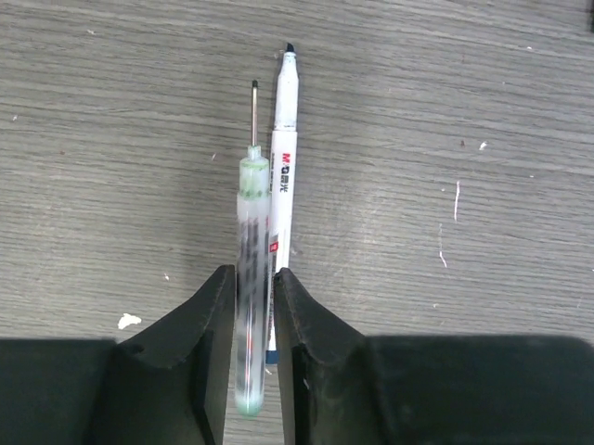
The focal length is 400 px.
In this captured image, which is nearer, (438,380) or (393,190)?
(438,380)

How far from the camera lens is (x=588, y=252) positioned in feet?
0.633

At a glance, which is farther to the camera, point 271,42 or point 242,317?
point 271,42

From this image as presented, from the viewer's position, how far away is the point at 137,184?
16.0 centimetres

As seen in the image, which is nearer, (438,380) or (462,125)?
(438,380)

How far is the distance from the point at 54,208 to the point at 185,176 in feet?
0.184

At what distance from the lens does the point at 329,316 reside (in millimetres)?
96

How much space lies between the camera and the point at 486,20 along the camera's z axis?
0.545ft

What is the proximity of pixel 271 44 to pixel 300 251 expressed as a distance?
0.085m

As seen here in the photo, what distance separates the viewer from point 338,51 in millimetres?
161

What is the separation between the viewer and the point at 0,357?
31 mm

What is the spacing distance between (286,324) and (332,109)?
0.328 ft

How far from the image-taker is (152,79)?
0.153 metres

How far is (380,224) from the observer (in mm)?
177

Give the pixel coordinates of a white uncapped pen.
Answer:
(282, 158)

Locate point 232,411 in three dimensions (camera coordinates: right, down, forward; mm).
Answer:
(-31, 90, 187)

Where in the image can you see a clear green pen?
[252,185]

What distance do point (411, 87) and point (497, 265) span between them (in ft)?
0.290

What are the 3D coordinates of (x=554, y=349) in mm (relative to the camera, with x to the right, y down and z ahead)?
(22, 11, 36)
